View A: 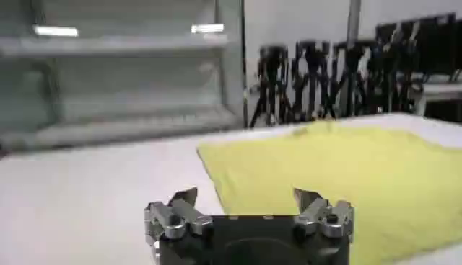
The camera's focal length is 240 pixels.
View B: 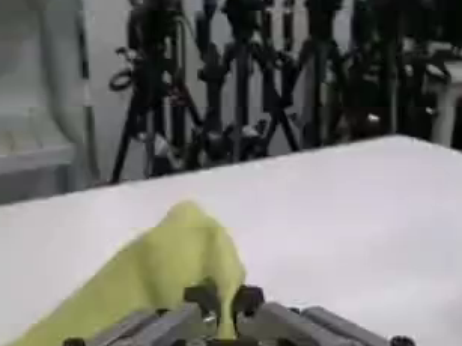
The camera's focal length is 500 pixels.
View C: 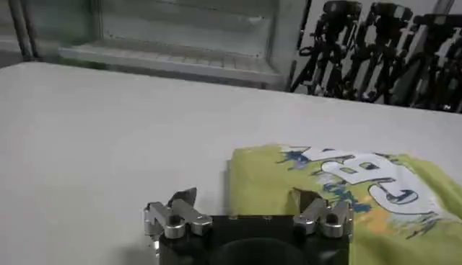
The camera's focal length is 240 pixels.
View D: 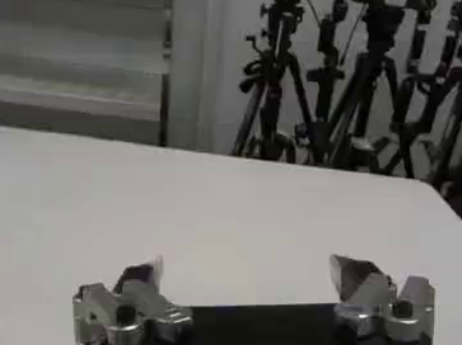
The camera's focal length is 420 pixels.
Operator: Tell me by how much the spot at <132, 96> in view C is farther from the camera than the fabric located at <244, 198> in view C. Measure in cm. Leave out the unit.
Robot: 21.6
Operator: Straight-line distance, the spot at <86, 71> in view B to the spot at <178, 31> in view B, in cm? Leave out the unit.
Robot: 27.5
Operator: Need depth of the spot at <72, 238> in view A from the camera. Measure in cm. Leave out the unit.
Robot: 26.6
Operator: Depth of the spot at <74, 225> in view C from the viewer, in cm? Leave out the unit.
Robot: 18.9
